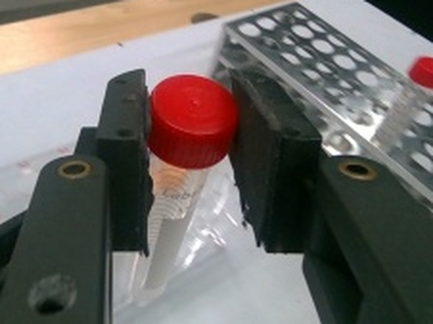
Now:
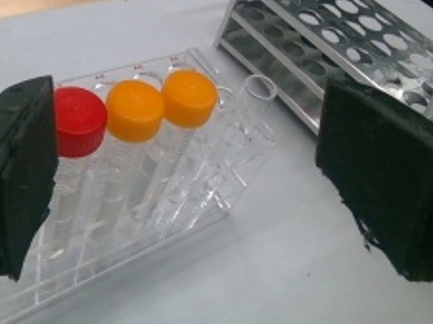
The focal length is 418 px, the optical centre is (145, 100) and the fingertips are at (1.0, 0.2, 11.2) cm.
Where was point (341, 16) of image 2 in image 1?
[317, 57]
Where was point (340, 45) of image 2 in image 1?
[315, 85]
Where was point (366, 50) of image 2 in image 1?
[341, 90]
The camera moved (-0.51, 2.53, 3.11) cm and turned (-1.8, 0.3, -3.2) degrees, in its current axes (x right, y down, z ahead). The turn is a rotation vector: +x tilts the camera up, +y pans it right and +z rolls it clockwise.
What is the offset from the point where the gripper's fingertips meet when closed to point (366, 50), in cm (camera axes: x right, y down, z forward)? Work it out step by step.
Same point in image 1: (341, 90)
Lens distortion: small
Corrected for the turn = (341, 90) rotated by (1.8, -0.3, 3.2) degrees = (339, 88)
Shift in y = 88 − 50 = 38 px
Pixels from centre = 88 − 100 = -12 px
Depth = (focal length × move down − pixels from centre × move ahead) / shift = (418 × 2.53 − (-12) × 3.11) / 38 = (1057.54 − (-37.32)) / 38 = 1094.86 / 38 = 28.8 cm
Right of the camera ≈ 15.4 cm
Down from the camera ≈ -3.4 cm
From the fingertips = (right, down, depth) − fingertips = (15.4, -3.4, 28.8) − (1.0, 0.2, 11.2) = (14.4, -3.6, 17.6) cm
Would the fingertips close on that exact spot? no
